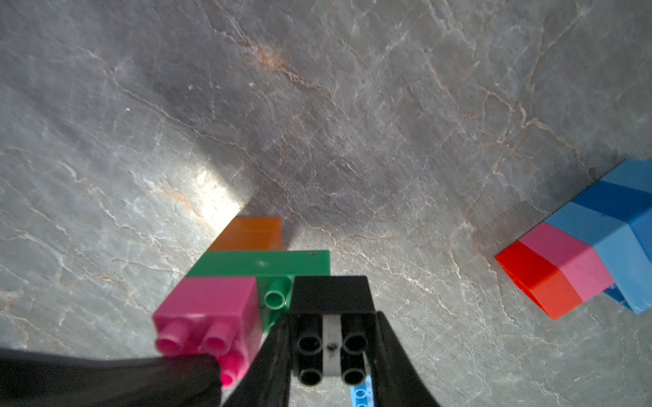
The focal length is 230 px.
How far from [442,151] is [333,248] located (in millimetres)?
90

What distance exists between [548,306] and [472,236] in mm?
53

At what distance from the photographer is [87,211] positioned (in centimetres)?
14.9

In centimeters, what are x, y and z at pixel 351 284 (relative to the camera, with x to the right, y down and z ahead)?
(0.9, 3.2, 9.0)

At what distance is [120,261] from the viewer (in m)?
0.161

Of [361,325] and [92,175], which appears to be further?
[92,175]

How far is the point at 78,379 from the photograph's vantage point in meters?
0.061

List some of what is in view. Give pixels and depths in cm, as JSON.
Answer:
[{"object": "black brick", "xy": [331, 292], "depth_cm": 8.6}, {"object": "pink brick", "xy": [208, 303], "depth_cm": 8.5}, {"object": "green brick", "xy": [261, 263], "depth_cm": 10.6}]

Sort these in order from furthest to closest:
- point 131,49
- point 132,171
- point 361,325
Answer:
point 132,171, point 131,49, point 361,325

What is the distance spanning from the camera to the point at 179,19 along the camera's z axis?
0.115 meters

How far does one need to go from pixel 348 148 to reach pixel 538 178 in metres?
0.121

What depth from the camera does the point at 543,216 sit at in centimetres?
15.2

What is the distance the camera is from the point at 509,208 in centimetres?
15.0

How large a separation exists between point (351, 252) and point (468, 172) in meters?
0.088

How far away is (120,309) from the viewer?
0.175 meters

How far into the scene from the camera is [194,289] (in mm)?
91

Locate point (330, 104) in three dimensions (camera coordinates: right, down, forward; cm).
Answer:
(0.2, -4.9, 12.9)

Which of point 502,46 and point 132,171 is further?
point 132,171
